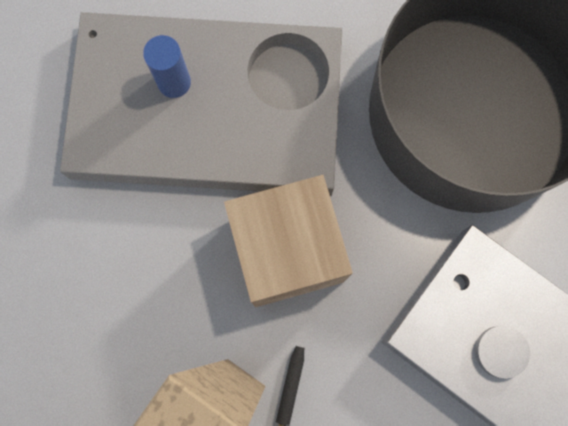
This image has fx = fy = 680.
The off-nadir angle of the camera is 11 deg.
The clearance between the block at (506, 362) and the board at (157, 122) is 7cm.
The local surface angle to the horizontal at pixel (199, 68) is 0 deg.
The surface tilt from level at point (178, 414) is 0 deg.
